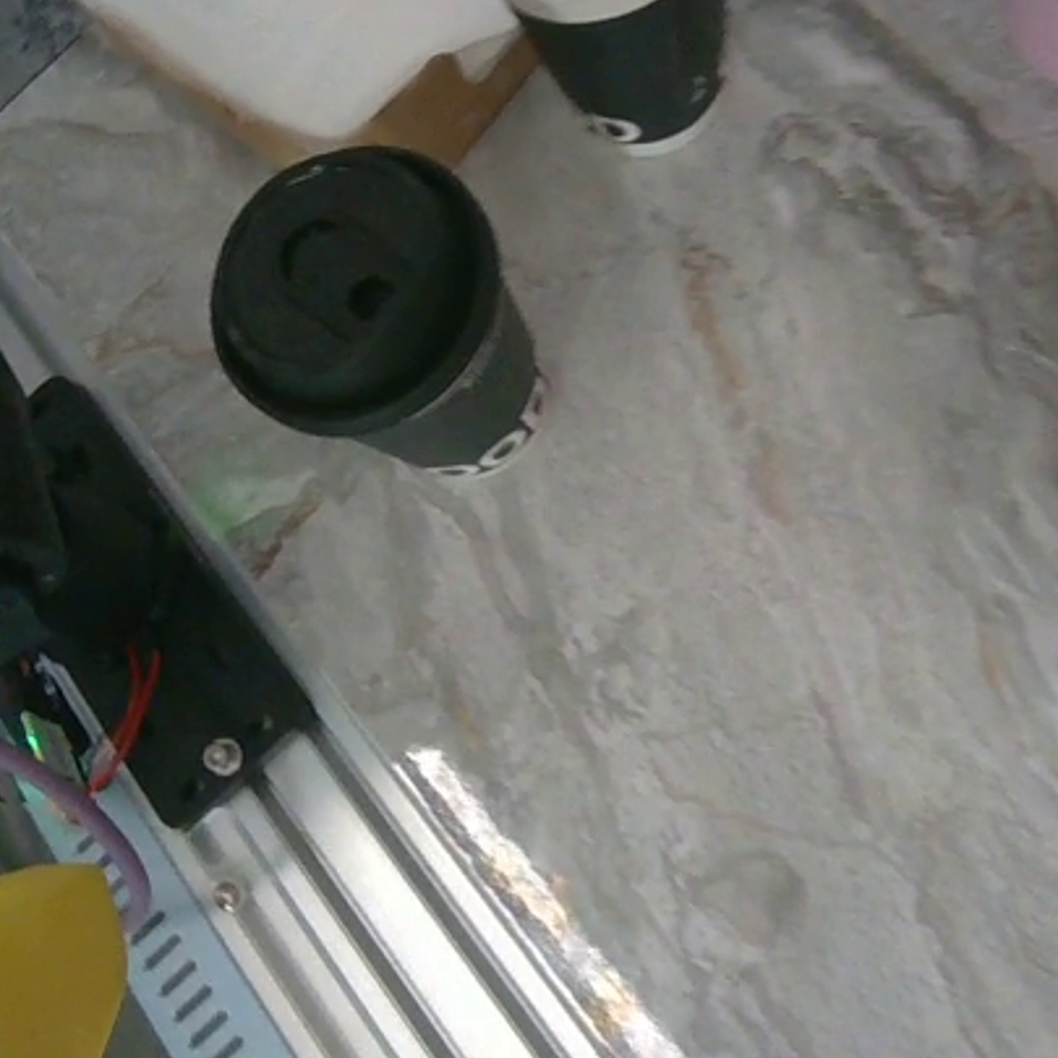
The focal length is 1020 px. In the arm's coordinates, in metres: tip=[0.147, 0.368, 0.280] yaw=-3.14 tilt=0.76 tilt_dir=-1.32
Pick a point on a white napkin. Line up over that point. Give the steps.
White napkin: pixel (291, 3)
Going straight down, the gripper lands at: (806, 845)
Gap right in the image ≈ -0.186 m
Gap up in the image ≈ 0.339 m
Image right, in the arm's axes = (cos(yaw), sin(yaw)) = (cos(-3.14), sin(-3.14)) = (-1.000, -0.002)
Image up, in the arm's axes = (-sin(yaw), cos(yaw)) = (0.002, -1.000)
Move = gap right * image right + gap up * image up = -0.186 * (-1.000, -0.002) + 0.339 * (0.002, -1.000) = (0.187, -0.339) m
Target = tip + move = (0.147, 0.368) + (0.187, -0.339) = (0.334, 0.029) m
Distance to move = sqrt(0.187^2 + (-0.339)^2) = 0.387 m
Lined up before moving (within 0.02 m)? 0.387 >= 0.02, so no
